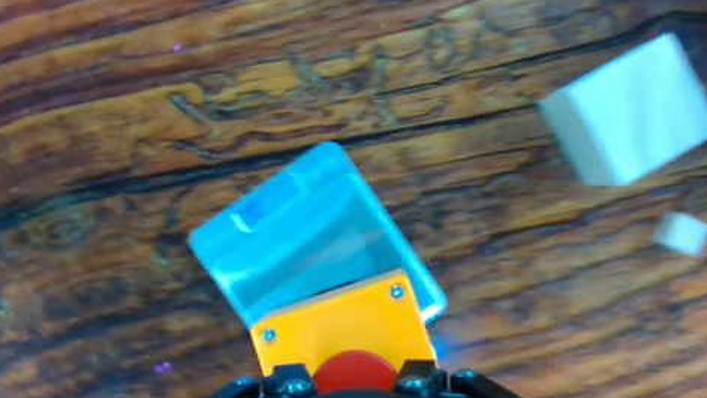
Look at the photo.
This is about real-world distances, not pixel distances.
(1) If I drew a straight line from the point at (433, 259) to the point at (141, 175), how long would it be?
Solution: 18.8cm
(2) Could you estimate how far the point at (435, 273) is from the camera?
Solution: 42.1cm
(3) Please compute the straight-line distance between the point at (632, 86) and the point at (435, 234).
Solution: 14.1cm
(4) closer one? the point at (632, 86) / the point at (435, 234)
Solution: The point at (632, 86)
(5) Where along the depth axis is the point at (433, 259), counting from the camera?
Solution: 42.0cm
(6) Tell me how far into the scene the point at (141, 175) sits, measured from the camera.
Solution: 42.1cm
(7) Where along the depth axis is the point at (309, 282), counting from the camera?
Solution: 41.0cm
